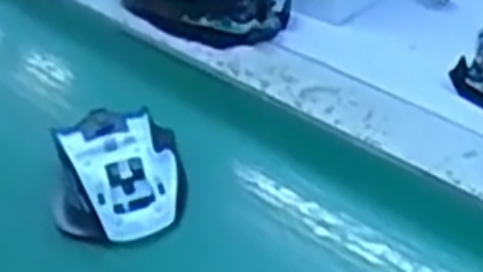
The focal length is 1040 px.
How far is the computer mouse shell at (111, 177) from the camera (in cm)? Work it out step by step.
Edge pixels: (111, 109), (111, 246)
Actual size ≈ 7.9 cm
Apparent size = 246 − 109 = 137 px
Depth = focal length × actual size ÷ apparent size = 1040 × 7.9 ÷ 137 = 60.0 cm
